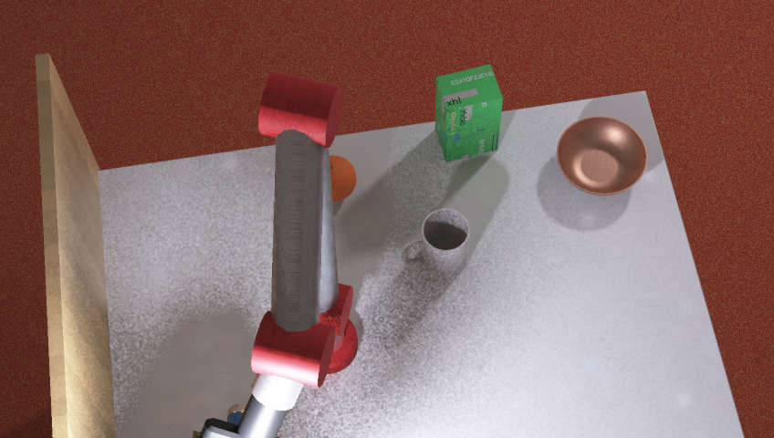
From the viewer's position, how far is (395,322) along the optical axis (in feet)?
7.160

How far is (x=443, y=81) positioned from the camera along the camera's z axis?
219.0 cm

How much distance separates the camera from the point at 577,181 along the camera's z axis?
2277mm

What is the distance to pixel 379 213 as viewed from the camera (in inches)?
89.46

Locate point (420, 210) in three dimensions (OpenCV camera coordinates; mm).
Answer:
(56, -14, 2273)

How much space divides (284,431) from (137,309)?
0.320m

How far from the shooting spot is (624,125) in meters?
2.291

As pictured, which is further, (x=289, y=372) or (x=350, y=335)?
(x=350, y=335)

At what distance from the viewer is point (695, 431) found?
2.089 metres

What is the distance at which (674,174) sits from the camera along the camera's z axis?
3.186 meters

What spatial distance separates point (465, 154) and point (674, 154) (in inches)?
41.62

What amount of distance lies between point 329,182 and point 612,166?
0.733 meters

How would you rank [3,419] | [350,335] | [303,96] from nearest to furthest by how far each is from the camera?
1. [303,96]
2. [350,335]
3. [3,419]

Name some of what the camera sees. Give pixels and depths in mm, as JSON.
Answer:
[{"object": "box", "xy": [467, 112], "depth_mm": 2185}, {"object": "mug", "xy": [441, 242], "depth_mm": 2241}]

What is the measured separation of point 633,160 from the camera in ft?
7.505

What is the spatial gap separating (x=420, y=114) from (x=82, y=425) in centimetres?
159.7

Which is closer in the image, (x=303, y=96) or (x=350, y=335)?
(x=303, y=96)

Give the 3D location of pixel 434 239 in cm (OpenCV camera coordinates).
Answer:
(7.9, 3.4, 224.3)
